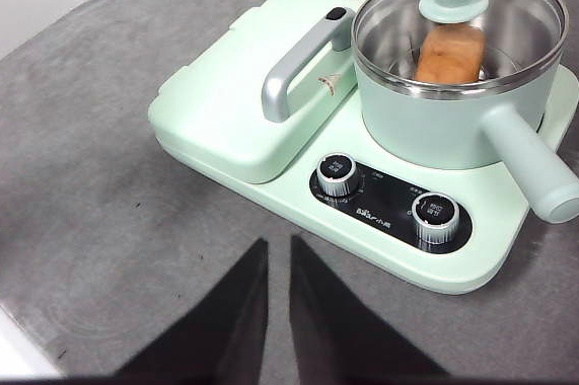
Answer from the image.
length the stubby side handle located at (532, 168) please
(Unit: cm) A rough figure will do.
~9 cm
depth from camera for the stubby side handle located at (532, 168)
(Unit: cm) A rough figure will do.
~29 cm
